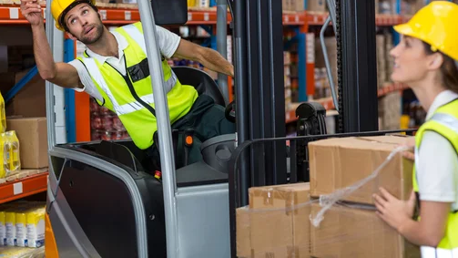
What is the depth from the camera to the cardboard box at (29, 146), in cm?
510.5
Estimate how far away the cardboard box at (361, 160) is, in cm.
256.1
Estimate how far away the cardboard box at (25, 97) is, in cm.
560.9
